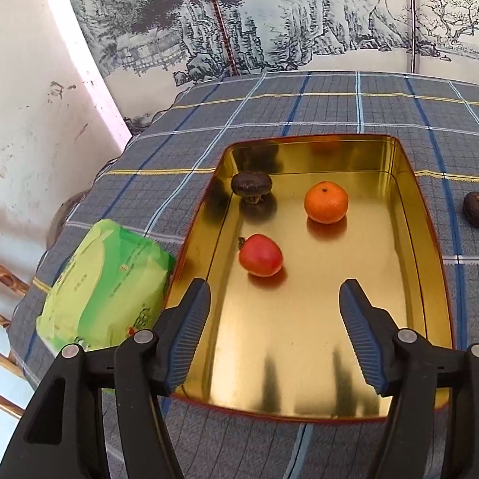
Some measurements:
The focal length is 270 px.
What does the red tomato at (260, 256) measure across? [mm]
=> It measures about 33 millimetres.
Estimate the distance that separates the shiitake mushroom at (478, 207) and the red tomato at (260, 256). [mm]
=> 205 millimetres
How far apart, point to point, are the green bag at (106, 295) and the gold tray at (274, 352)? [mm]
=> ~131 millimetres
